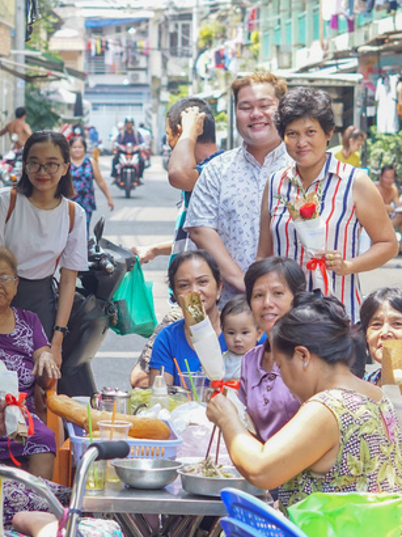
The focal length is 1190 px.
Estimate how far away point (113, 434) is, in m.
4.027
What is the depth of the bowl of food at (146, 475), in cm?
376.6
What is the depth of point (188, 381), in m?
4.617
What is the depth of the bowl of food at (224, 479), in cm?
372.7
